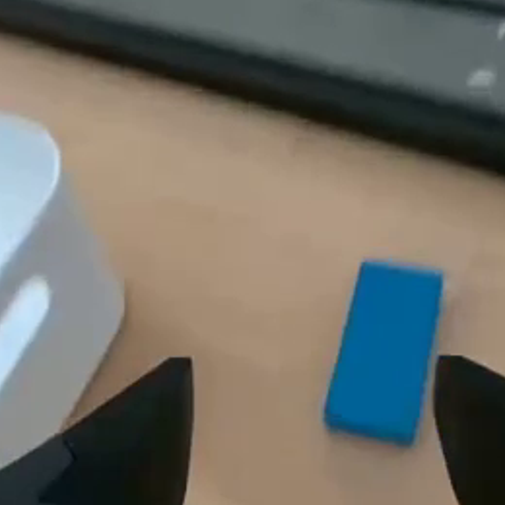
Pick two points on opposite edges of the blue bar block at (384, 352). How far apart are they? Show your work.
True size ≈ 6.0 cm
Edge pixels: (366, 436), (404, 267)
Size in the image = √((404 - 366)² + (436 - 267)²) = 173 px
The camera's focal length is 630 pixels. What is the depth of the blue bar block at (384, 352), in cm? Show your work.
Depth = focal length · true size / size in the image = 630 · 6.0 / 173 = 21.8 cm
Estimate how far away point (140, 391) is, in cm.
8.9
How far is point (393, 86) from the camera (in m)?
0.252
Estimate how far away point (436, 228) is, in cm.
23.6
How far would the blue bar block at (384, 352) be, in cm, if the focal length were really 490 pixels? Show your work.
Depth = focal length · true size / size in the image = 490 · 6.0 / 173 = 17.0 cm
